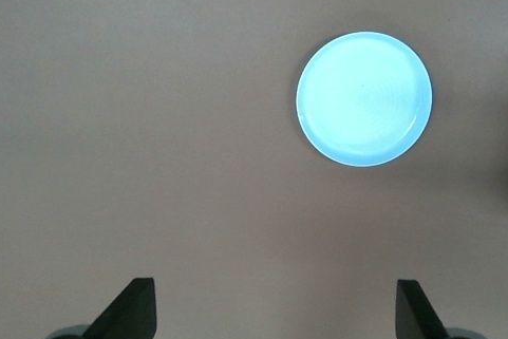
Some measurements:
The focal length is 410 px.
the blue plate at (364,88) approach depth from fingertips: 41.7 cm
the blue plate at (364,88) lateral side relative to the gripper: right
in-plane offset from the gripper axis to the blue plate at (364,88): 9.8 cm right, 10.9 cm up
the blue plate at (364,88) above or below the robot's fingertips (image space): above
